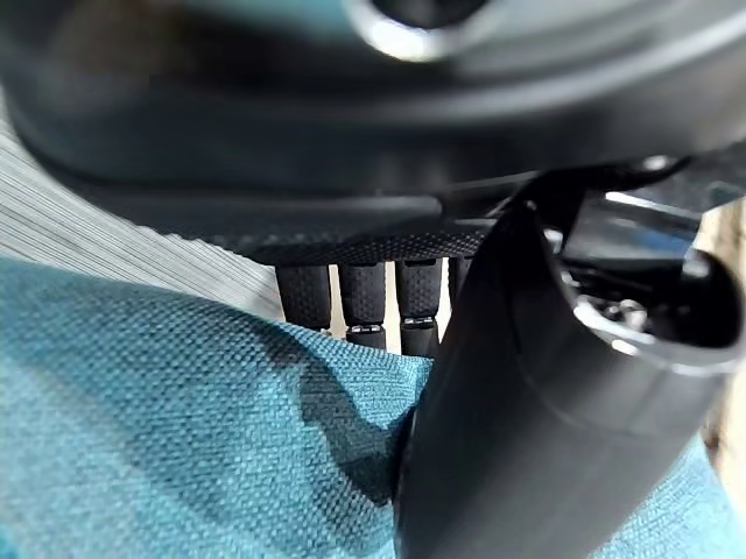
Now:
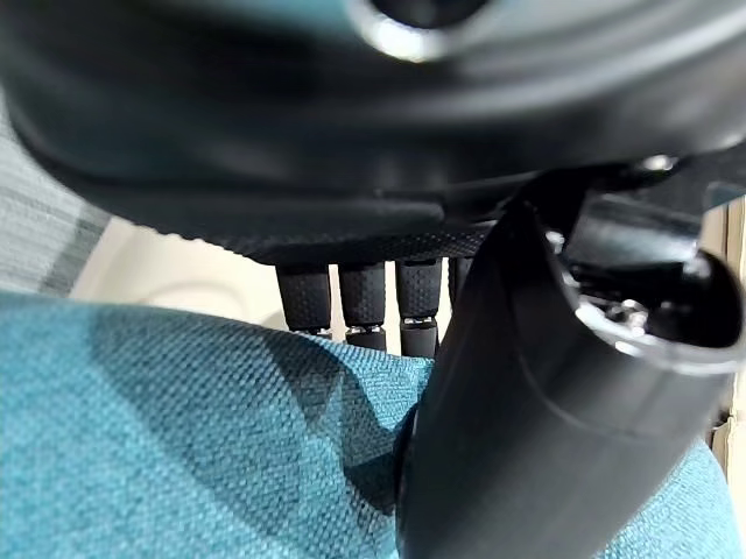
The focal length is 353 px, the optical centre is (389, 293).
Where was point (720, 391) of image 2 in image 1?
on the gripper
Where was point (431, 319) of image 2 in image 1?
on the gripper
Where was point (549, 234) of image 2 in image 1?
on the gripper
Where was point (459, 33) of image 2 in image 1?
on the gripper
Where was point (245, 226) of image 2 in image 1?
on the gripper
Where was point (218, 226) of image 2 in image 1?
on the gripper
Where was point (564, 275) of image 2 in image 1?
on the gripper
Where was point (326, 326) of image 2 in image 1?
on the gripper
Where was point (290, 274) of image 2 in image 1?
on the gripper
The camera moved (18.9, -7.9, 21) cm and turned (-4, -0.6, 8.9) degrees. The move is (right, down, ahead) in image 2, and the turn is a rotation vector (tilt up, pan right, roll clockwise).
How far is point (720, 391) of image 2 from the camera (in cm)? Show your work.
Same point in image 1: it moves with the camera, so can't triangulate
Depth ≈ 4.6 cm
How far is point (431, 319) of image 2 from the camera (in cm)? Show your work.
Same point in image 1: it moves with the camera, so can't triangulate
Depth ≈ 14.1 cm
